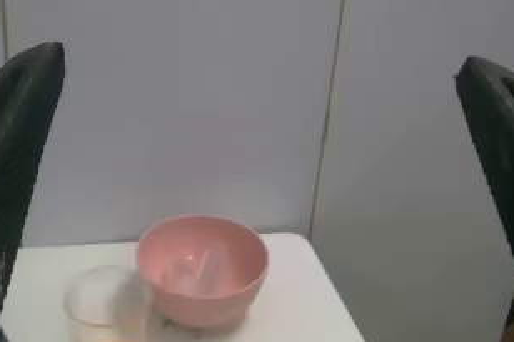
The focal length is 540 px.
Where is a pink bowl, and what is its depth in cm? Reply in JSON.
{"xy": [179, 237], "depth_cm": 65.9}
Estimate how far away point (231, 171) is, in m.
0.728
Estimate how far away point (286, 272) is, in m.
0.693
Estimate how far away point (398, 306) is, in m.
0.881
